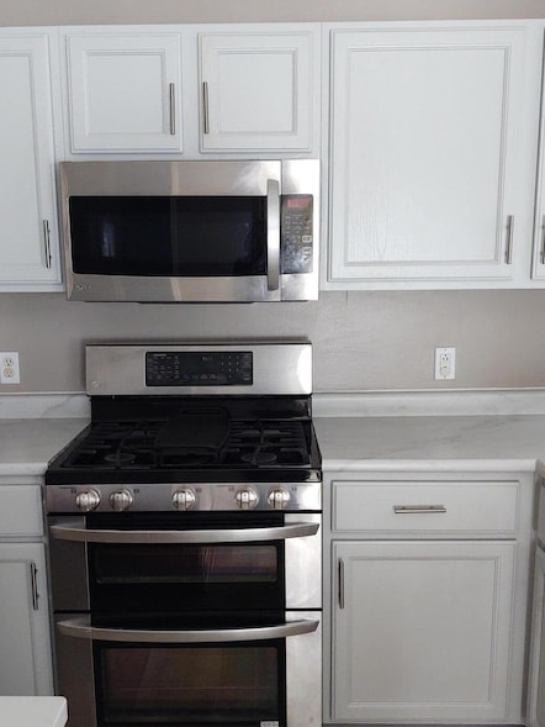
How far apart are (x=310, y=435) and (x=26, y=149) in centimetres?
116

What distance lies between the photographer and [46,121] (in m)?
2.32

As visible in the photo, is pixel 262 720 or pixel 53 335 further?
pixel 53 335

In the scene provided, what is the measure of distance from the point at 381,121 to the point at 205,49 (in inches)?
20.8

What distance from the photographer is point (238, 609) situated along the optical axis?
2.14m

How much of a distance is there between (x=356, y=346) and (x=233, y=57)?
0.97 meters

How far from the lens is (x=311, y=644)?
84.8 inches

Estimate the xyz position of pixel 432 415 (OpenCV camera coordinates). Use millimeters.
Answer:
(529, 173, 2676)

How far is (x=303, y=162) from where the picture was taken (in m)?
2.25

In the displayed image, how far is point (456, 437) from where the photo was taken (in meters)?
2.40

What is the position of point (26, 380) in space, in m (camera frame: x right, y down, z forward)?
(-0.83, 0.06, 2.71)

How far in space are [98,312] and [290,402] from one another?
2.32ft

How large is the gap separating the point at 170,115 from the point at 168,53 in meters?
0.16

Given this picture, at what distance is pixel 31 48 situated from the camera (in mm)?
2291

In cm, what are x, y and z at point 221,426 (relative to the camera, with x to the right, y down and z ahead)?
(-15, 19, 242)

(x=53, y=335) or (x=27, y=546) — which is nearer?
(x=27, y=546)

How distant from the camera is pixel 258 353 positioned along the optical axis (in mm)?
2577

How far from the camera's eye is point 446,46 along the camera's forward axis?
229cm

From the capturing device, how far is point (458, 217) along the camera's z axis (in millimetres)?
2354

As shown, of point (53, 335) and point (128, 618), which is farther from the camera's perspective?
point (53, 335)

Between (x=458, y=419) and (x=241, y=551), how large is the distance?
915 mm
